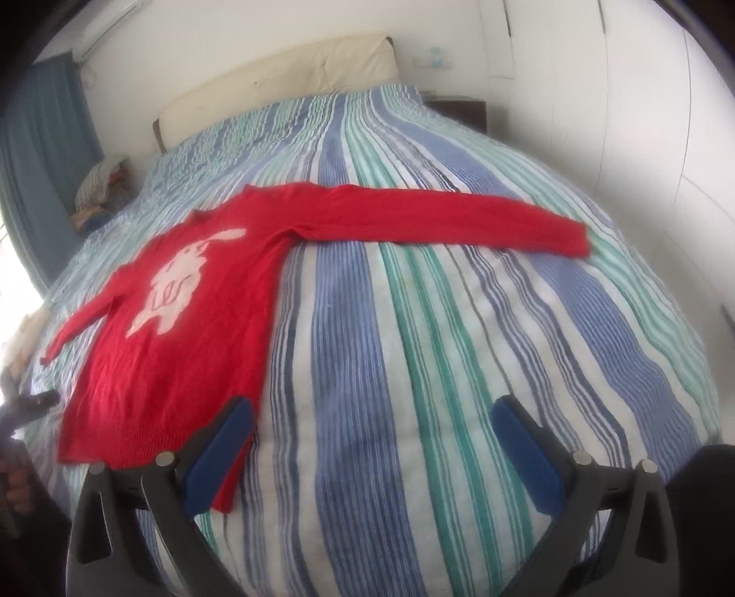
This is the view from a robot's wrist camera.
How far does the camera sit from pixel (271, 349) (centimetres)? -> Roughly 21.7 centimetres.
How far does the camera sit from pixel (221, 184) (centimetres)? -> Roughly 61.2 centimetres.
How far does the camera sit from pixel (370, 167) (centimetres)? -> Roughly 43.6 centimetres.
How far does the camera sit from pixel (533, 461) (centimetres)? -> Roughly 6.8 centimetres.
